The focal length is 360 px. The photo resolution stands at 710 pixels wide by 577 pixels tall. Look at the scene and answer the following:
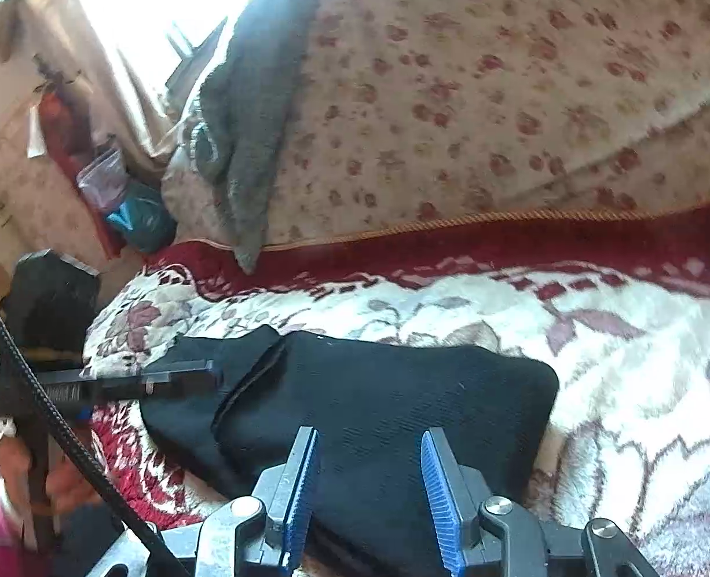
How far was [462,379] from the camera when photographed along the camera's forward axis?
160mm

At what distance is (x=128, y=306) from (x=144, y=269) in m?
0.227

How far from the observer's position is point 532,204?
36.3 centimetres

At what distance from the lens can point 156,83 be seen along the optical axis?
1.046 m

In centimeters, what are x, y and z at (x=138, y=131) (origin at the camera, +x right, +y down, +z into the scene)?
(-70.7, -55.1, 94.8)

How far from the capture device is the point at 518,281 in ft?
0.976

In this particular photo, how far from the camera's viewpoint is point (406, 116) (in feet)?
1.456

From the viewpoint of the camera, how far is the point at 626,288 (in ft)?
0.742

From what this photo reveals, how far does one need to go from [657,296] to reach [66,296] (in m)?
0.427

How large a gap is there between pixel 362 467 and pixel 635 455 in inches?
5.52

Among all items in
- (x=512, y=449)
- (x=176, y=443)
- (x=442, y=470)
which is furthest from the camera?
(x=176, y=443)

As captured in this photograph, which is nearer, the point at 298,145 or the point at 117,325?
the point at 298,145

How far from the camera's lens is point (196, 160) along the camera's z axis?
0.704m

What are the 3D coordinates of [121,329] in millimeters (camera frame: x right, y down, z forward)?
(-517, 71, 667)

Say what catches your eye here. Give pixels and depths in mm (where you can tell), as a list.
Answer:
- black cable [44, 401]
- grey towel [252, 128]: 609 mm

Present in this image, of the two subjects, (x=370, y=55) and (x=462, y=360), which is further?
(x=370, y=55)

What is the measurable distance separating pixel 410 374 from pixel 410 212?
0.329 meters

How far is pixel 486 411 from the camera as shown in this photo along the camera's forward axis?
14.1 centimetres
